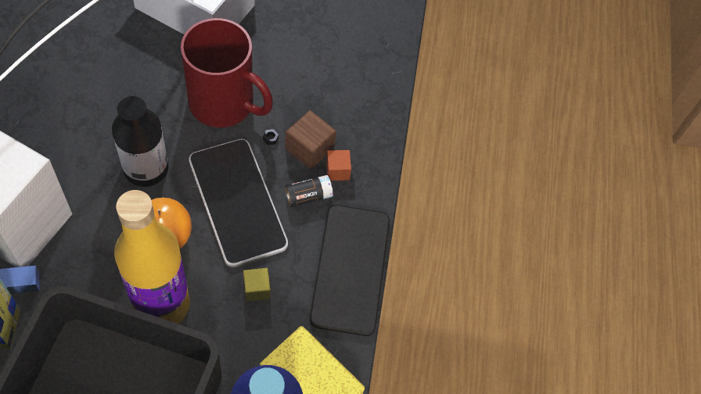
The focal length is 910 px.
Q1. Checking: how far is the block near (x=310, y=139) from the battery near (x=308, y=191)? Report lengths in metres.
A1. 0.060 metres

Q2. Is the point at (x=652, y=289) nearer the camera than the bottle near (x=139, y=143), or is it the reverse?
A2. The bottle near (x=139, y=143)

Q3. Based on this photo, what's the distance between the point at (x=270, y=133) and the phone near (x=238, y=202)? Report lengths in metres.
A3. 0.102 metres

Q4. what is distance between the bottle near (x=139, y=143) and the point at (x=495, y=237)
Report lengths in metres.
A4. 1.065 metres

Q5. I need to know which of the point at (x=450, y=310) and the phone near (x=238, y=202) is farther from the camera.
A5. The point at (x=450, y=310)

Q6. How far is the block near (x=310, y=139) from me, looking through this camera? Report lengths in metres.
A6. 1.044 metres

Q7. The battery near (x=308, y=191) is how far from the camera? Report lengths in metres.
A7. 1.032 metres

